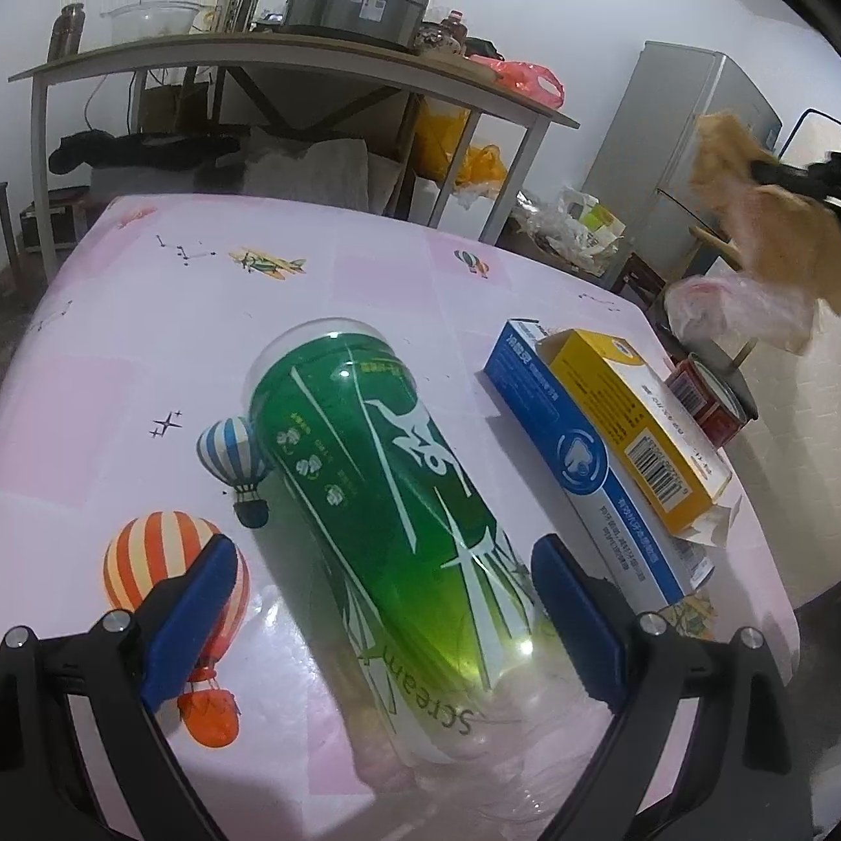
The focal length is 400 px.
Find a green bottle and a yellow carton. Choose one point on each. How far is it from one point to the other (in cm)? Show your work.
Green bottle: at (427, 579), depth: about 10.1 cm
Yellow carton: at (657, 442), depth: about 15.2 cm
Difference across the image: about 12.1 cm
Depth difference = 15.2 - 10.1 = 5.1 cm
Straight-line distance = sqrt(difference across the image^2 + depth difference^2) = sqrt(12.1^2 + 5.1^2) = 13.1 cm
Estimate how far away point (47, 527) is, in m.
0.123
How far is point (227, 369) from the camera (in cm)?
21.2
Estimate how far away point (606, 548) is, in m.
0.187
